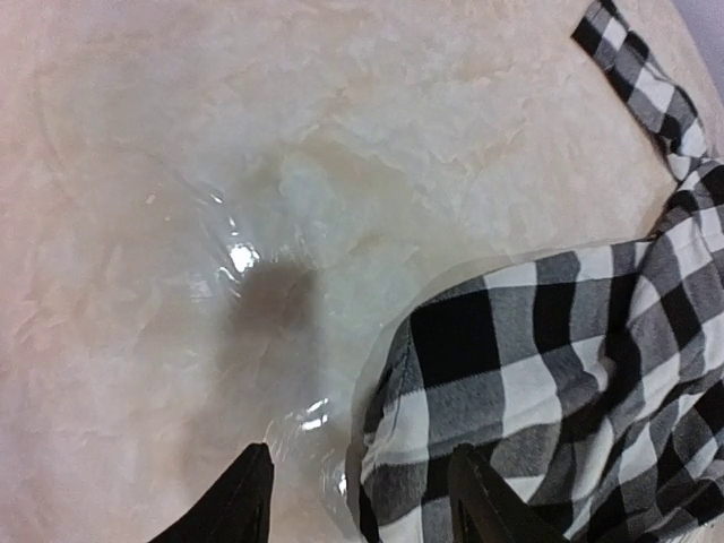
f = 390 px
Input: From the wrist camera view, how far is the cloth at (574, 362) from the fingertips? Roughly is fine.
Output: 172 millimeters.
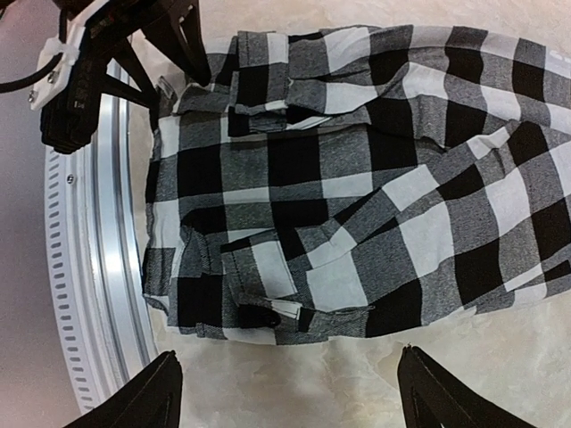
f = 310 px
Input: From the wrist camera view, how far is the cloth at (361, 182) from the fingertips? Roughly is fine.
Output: 155 millimeters.
